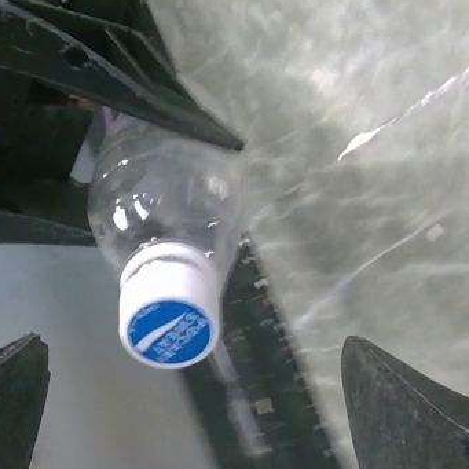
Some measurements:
To be level with the bottle near column 165, row 204, the gripper must still advance fifty-six millimetres.
The bottle near column 165, row 204 is positioned to the gripper's left.
